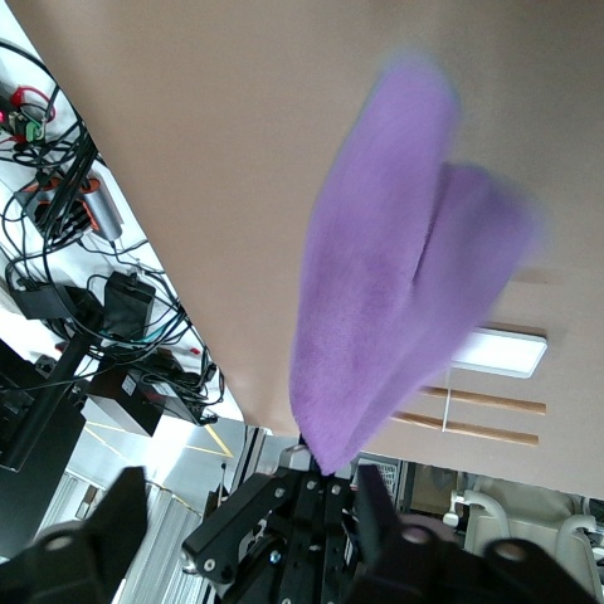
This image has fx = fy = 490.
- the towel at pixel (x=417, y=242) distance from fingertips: 145 millimeters
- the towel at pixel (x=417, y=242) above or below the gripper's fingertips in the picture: above
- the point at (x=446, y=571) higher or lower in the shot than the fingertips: lower
